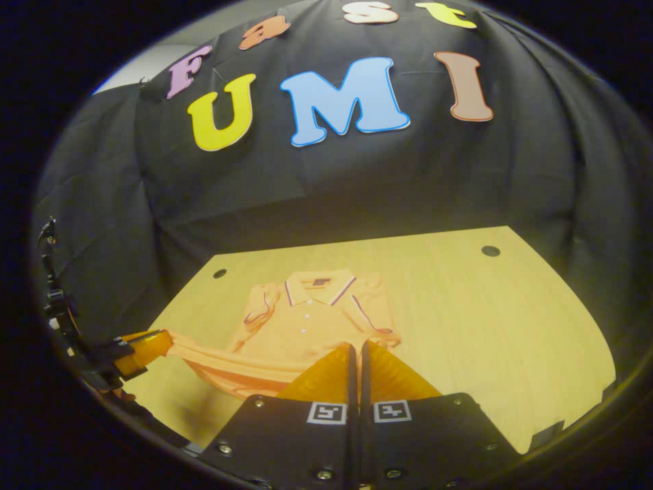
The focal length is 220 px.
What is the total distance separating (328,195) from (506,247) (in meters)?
0.55

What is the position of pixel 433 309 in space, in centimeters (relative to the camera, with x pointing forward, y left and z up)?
(36.1, -20.1, -14.0)

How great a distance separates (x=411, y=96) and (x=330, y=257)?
1.915 feet

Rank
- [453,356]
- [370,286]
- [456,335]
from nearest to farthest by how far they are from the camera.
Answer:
[453,356] → [456,335] → [370,286]

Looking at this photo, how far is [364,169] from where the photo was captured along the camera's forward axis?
0.58 metres

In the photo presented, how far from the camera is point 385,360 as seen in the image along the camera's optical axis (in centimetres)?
11.0

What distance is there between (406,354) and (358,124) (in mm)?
626

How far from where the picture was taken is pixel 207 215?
77.2 centimetres

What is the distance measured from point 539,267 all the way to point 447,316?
0.31 meters

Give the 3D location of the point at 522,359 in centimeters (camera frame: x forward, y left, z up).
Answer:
(18.8, -30.3, -21.0)

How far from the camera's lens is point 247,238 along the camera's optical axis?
0.78 meters

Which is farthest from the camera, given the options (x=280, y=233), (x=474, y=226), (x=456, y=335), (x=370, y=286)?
(x=280, y=233)

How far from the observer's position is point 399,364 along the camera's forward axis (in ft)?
0.34

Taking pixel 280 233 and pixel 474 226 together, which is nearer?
pixel 474 226

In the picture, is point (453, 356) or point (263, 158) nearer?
point (453, 356)

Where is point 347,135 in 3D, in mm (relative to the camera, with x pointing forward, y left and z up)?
(541, -50, 352)

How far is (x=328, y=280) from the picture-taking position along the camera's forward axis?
0.51m

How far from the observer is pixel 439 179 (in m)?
0.54

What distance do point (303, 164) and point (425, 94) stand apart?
0.43 m

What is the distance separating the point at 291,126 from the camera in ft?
1.86

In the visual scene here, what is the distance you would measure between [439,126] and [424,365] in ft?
2.11

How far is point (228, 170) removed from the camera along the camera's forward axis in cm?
67.3
